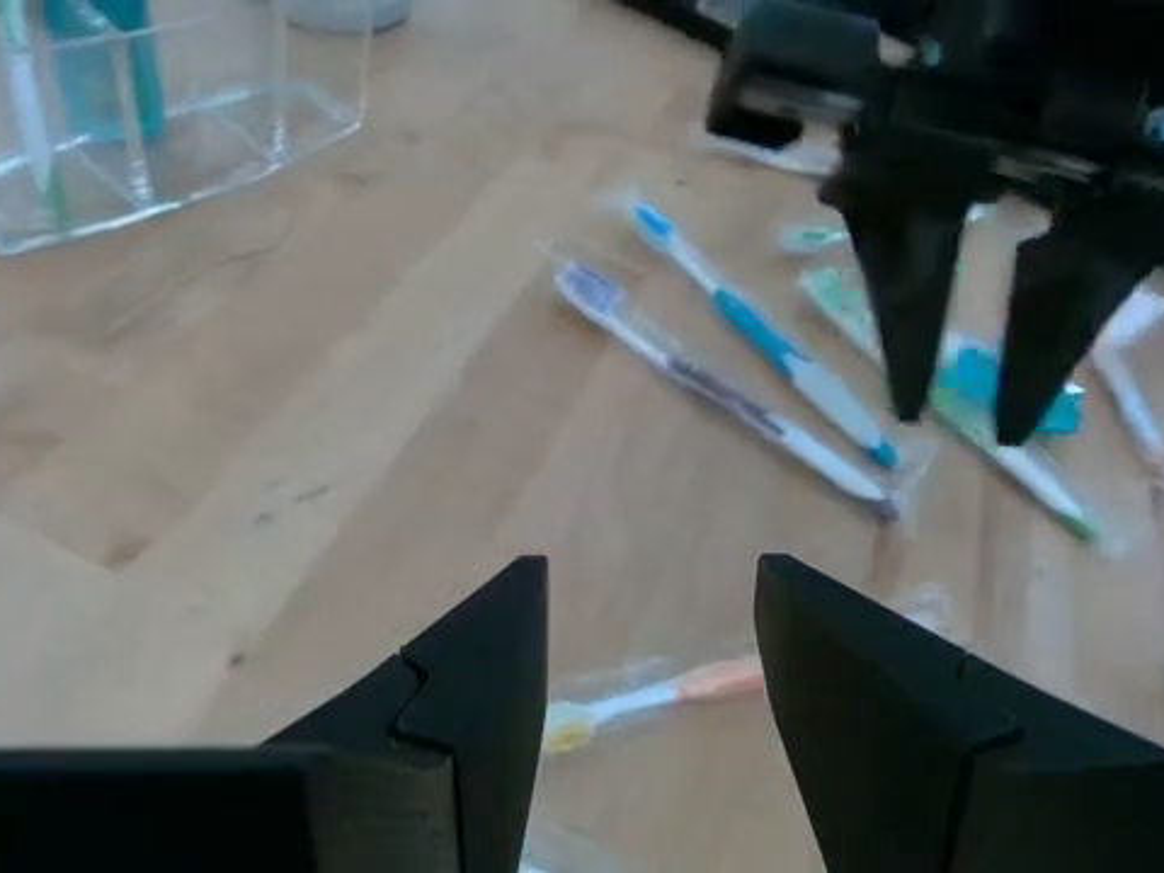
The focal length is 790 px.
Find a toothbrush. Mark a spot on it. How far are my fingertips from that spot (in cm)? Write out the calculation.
Where the fingertips would meet: pixel (649, 582), depth ≈ 11.0 cm
Toothbrush: pixel (588, 289), depth ≈ 37.1 cm
Forward = object depth - fingertip depth = 37.1 - 11.0 = 26.1 cm
Right of the fingertips ≈ -0.5 cm
Down from the fingertips ≈ -9.2 cm
Total distance = √(forward² + right² + down²) = √(26.1² + (-0.5)² + (-9.2)²) = 27.7 cm
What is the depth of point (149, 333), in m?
0.293
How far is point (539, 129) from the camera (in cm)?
44.7
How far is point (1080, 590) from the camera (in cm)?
34.0
